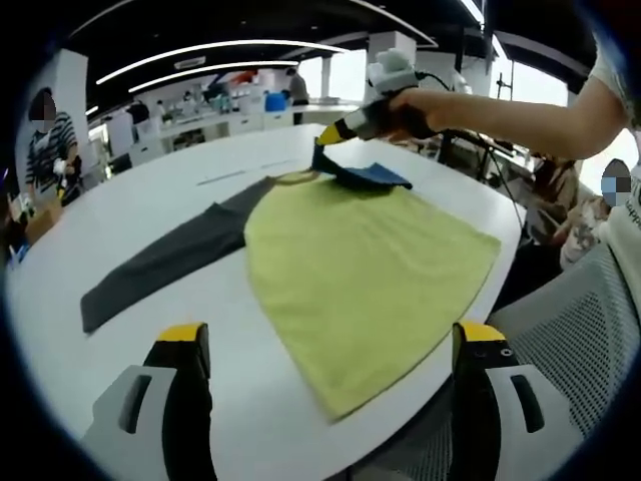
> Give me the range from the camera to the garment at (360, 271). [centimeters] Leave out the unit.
25.2
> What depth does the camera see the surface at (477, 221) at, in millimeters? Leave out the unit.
357
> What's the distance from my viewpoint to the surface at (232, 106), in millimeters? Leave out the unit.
4412
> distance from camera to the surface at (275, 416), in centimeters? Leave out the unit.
12.2
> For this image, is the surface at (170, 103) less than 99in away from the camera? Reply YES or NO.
NO
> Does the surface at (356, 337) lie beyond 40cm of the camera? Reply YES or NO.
NO
